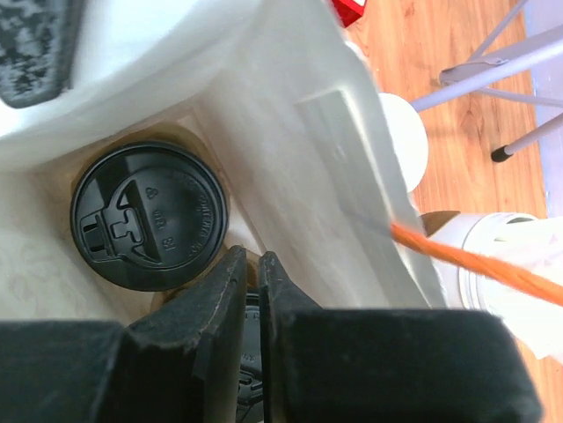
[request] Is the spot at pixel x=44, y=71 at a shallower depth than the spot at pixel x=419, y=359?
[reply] No
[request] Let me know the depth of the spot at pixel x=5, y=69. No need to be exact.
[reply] 69 mm from the camera.
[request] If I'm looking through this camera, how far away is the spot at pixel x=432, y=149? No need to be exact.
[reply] Roughly 491 mm from the viewpoint.
